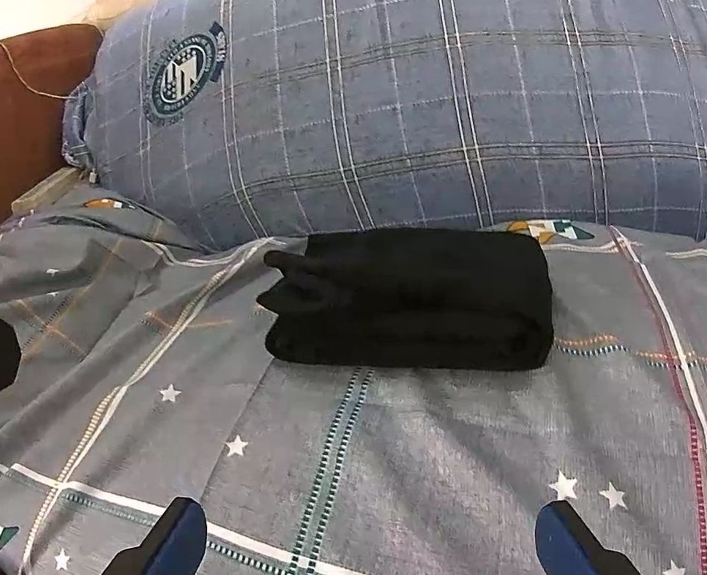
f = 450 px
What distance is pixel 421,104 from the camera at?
Around 0.529 m.
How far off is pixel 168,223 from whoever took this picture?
Around 0.639 m.
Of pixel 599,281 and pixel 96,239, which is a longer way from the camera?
Pixel 96,239.
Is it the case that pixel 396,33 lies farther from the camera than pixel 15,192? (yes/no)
No.
